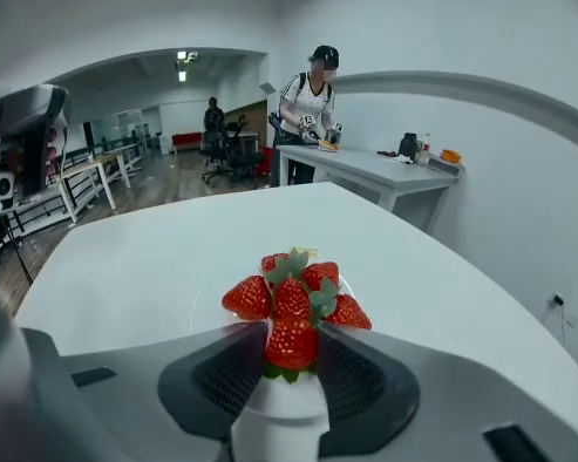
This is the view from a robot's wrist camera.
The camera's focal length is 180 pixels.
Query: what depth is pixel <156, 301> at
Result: 14.8 cm
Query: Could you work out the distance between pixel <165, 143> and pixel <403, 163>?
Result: 715.4 cm
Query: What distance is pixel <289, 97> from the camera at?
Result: 113.7 cm
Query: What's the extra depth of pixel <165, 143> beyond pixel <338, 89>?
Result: 349.3 cm
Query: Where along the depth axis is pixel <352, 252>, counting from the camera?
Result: 23.0 cm
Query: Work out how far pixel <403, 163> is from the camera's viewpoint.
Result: 104.2 cm
